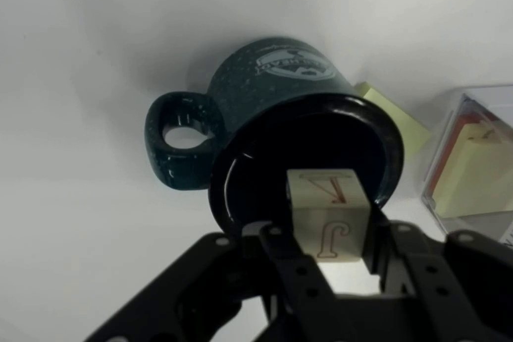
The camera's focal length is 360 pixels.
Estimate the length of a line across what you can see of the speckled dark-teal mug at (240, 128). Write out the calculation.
Actual size ≈ 12.1 cm
Edge pixels: (145, 138), (386, 114)
Size in the image = √((386 − 145)² + (138 − 114)²) = 242 px
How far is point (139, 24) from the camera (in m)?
0.212
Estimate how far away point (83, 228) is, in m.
0.303
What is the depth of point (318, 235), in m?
0.144
